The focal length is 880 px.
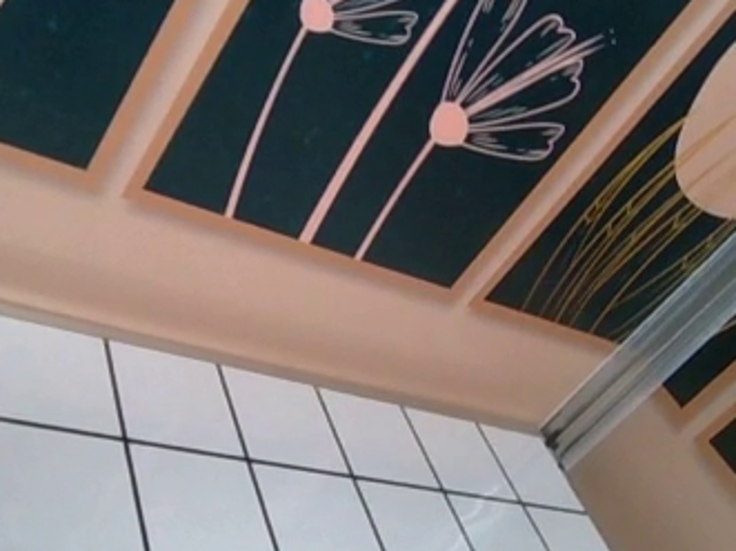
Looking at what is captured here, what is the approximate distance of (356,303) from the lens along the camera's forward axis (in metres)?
0.766

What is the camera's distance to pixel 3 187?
1.870 feet

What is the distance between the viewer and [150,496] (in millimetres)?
550

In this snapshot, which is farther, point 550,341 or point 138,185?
point 550,341

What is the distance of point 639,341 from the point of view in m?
0.950

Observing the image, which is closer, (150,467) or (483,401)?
(150,467)

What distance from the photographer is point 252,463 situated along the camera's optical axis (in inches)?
25.08

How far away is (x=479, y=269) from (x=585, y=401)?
269 mm

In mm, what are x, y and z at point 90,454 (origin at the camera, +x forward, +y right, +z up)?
(546, -178, -115)

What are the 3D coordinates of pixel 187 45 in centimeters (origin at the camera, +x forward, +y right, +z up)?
(55.9, -11.6, 14.8)

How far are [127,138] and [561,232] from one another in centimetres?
40.3

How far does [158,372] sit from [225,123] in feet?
0.635

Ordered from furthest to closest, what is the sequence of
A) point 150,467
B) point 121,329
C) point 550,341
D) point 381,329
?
point 550,341 → point 381,329 → point 121,329 → point 150,467

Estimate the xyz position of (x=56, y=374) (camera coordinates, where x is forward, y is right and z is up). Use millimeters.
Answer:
(582, -214, -68)

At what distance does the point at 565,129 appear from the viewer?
0.728m

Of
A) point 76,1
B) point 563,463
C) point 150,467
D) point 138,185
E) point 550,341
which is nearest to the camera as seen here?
point 76,1

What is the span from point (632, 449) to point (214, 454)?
1.692 ft

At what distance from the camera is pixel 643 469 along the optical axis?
3.094ft

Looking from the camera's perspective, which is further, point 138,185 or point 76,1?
point 138,185

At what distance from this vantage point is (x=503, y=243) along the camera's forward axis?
2.581ft

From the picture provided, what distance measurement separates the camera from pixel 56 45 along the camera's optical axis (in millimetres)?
525

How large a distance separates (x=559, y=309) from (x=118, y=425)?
0.466 m

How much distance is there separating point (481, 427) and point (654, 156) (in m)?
0.299
